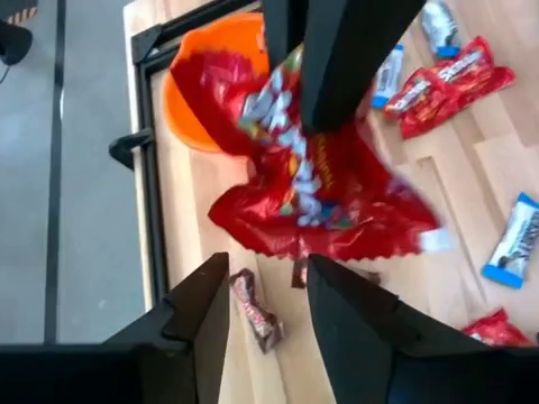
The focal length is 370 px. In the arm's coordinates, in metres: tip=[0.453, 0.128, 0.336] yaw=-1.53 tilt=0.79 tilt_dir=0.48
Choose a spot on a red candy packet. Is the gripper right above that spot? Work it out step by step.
Red candy packet: at (321, 202)
Going straight down, the gripper lands at: (367, 318)
Offset right in the picture ≈ 0.019 m (measured in the arm's xy plane; from this camera angle, the point appears left of the landing spot)
Offset up in the picture ≈ 0.014 m
Picture right, in the arm's axes = (cos(yaw), sin(yaw)) = (cos(-1.53), sin(-1.53)) = (0.041, -0.999)
Picture up, in the arm's axes = (-sin(yaw), cos(yaw)) = (0.999, 0.041)
Move = offset right × picture right + offset up × picture up = 0.019 × (0.041, -0.999) + 0.014 × (0.999, 0.041) = (0.015, -0.018) m
New position = tip + move = (0.453, 0.128) + (0.015, -0.018) = (0.468, 0.110) m
Distance to move = √(0.015² + (-0.018)²) = 0.023 m
Lined up (within 0.02 m)? 0.023 ≥ 0.02, so no
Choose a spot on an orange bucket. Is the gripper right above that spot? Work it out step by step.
Orange bucket: at (229, 34)
Going straight down, the gripper lands at: (367, 318)
Offset right in the picture ≈ -0.107 m
Offset up in the picture ≈ 0.319 m
Picture right, in the arm's axes = (cos(yaw), sin(yaw)) = (cos(-1.53), sin(-1.53)) = (0.041, -0.999)
Picture up, in the arm's axes = (-sin(yaw), cos(yaw)) = (0.999, 0.041)
Move = offset right × picture right + offset up × picture up = -0.107 × (0.041, -0.999) + 0.319 × (0.999, 0.041) = (0.314, 0.120) m
New position = tip + move = (0.453, 0.128) + (0.314, 0.120) = (0.767, 0.248) m
Distance to move = √(0.314² + 0.120²) = 0.336 m
Lined up (within 0.02 m)? 0.336 ≥ 0.02, so no
